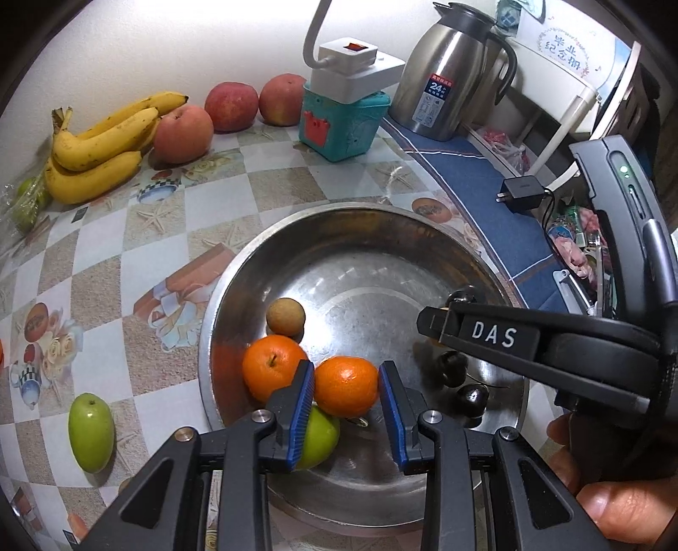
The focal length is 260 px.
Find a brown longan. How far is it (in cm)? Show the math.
Location: (286, 316)
Edge pixels: (266, 311), (304, 324)
Size in pixels = √((304 − 266)² + (324 − 311)²) = 40 px
Actual size ≈ 2.5 cm
Distance from the camera = focal length × actual size ÷ size in pixels = 260 × 2.5 ÷ 40 = 16.2 cm
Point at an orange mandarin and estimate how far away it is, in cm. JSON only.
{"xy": [345, 386], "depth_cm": 11.1}
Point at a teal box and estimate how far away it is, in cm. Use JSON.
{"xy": [343, 123], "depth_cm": 22.0}
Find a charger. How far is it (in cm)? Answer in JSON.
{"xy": [523, 193], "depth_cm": 29.5}
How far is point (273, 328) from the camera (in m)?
0.159
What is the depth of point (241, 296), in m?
0.154
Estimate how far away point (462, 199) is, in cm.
29.4
